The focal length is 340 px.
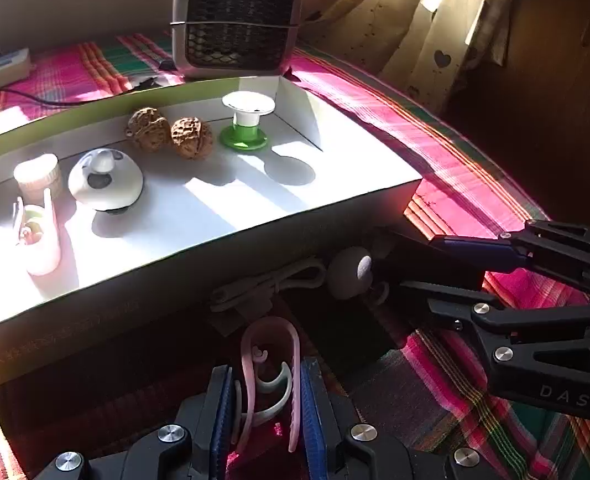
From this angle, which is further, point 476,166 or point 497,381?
point 476,166

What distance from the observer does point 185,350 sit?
12.5cm

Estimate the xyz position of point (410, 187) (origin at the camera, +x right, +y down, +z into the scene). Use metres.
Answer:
(0.064, -0.030, 0.182)

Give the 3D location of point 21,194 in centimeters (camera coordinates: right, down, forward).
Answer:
(-16.2, -3.4, 15.6)

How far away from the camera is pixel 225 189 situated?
0.19 metres

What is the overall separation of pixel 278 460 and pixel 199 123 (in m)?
0.18

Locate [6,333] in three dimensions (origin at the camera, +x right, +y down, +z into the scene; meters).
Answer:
(-0.092, 0.027, 0.077)

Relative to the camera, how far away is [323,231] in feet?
0.51

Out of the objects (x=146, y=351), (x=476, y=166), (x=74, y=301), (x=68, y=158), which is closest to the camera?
(x=74, y=301)

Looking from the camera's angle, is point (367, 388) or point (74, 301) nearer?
point (74, 301)

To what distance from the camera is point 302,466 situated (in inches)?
4.09

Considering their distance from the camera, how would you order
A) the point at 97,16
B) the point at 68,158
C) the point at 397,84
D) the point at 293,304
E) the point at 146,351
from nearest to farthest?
the point at 146,351
the point at 293,304
the point at 68,158
the point at 97,16
the point at 397,84

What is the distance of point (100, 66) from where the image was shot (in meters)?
0.31

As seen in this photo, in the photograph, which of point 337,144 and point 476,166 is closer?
point 337,144

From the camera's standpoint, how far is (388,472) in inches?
2.28

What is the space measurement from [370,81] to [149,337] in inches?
16.82

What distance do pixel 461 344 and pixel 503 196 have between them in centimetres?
20.5

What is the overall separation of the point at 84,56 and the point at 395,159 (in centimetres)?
41.2

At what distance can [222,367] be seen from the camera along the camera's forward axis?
0.10 meters

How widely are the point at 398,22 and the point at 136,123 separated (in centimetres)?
70.9

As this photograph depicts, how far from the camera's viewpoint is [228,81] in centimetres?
23.0

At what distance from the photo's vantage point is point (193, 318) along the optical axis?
13.5cm

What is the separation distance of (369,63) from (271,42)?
518 millimetres
